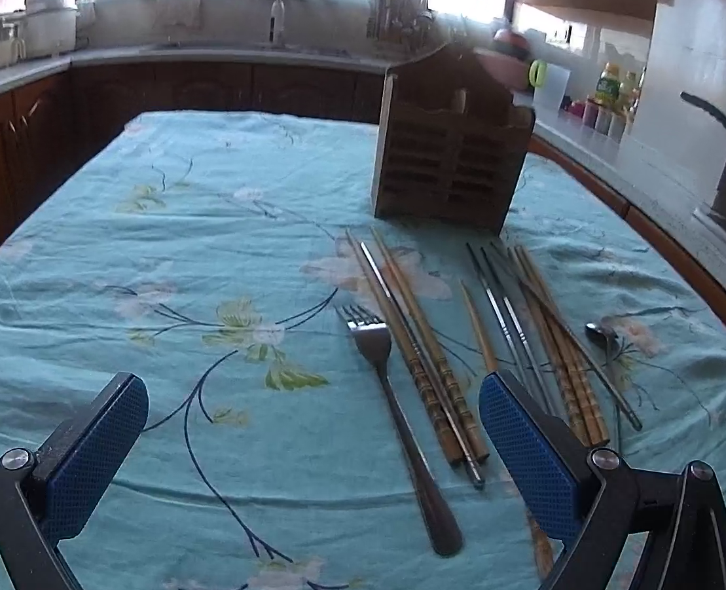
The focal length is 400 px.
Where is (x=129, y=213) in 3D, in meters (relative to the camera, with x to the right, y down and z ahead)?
(-0.212, -0.072, 0.319)

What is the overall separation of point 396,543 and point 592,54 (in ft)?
5.616

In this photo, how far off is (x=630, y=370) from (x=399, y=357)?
0.196m

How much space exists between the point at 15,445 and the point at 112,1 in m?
2.060

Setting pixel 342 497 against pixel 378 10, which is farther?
pixel 378 10

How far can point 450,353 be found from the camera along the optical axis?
0.256m

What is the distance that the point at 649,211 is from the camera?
519 mm

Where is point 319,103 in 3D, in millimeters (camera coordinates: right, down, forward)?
(-135, -650, 1260)

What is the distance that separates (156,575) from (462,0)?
2.293 m

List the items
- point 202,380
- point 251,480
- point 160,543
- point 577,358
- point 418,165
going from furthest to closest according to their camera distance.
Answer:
point 418,165
point 577,358
point 202,380
point 251,480
point 160,543

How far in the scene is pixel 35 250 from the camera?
24.7 cm

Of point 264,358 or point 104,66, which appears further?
point 104,66

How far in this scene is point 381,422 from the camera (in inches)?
8.10

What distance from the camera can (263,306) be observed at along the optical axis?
0.260 metres

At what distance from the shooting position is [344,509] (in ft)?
0.534

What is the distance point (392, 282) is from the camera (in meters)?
0.308

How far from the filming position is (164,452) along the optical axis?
163 mm

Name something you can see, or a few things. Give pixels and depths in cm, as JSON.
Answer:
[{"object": "turquoise floral cloth", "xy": [173, 247], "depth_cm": 29.0}, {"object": "silver metal fork", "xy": [395, 405], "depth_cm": 21.3}]
